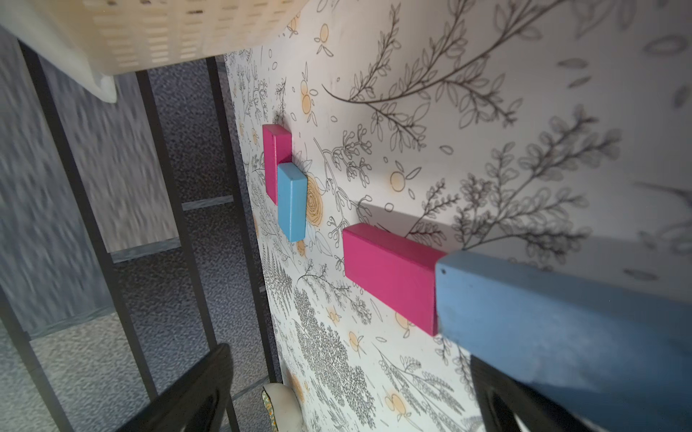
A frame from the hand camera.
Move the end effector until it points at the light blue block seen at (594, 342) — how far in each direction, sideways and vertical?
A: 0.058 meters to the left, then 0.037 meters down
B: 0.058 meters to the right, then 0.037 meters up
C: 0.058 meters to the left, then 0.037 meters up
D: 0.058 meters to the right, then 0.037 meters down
B
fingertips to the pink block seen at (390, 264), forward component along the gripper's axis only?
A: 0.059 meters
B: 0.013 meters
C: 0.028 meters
C
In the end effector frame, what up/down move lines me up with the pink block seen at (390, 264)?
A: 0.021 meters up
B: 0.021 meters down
A
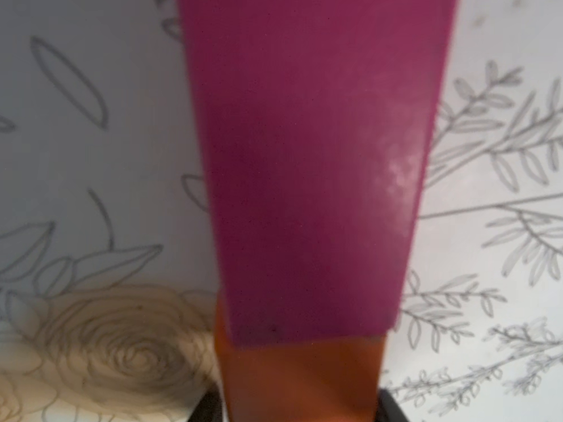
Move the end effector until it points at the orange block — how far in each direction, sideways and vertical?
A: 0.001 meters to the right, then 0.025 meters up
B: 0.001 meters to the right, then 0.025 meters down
A
